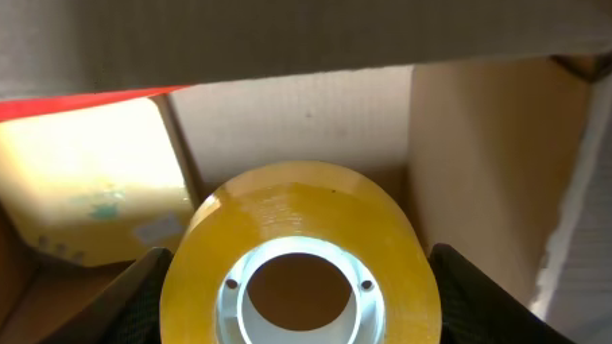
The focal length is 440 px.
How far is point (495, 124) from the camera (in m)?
0.104
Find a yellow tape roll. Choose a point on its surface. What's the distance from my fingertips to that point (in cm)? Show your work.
Where the fingertips would meet: at (293, 281), depth ≈ 9.5 cm
Yellow tape roll: at (236, 298), depth ≈ 8.3 cm
Forward = object depth - fingertip depth = 8.3 - 9.5 = -1.2 cm
Right of the fingertips ≈ -1.1 cm
Down from the fingertips ≈ -0.1 cm
Distance = √(forward² + right² + down²) = √((-1.2)² + (-1.1)² + (-0.1)²) = 1.6 cm
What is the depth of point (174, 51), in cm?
6.5
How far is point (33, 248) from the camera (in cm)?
20.2
